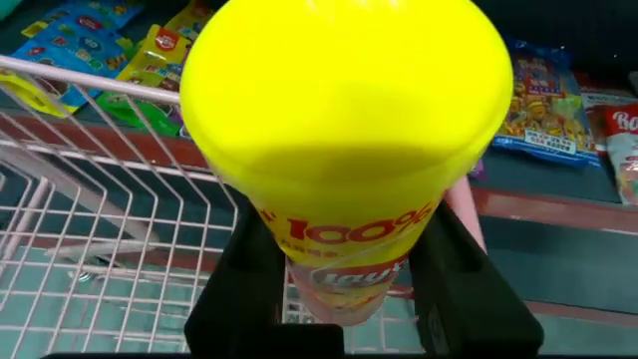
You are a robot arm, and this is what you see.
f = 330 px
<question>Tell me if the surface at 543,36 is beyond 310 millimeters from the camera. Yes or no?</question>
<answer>yes</answer>
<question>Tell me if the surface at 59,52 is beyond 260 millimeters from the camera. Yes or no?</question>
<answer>yes</answer>
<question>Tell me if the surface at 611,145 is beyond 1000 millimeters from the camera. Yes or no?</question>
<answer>no</answer>
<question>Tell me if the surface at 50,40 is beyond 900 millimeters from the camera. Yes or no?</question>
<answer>no</answer>
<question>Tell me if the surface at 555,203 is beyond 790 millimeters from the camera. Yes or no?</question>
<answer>no</answer>
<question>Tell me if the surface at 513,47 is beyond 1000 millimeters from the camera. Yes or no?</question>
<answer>no</answer>
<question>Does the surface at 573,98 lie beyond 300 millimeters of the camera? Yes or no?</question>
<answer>yes</answer>
